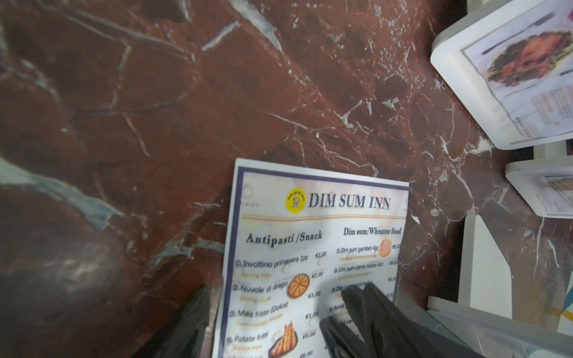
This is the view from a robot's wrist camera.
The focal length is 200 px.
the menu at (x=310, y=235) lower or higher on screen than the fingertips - higher
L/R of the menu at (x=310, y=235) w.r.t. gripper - right
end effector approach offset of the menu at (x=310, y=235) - 3 centimeters
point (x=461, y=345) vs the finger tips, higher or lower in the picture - lower
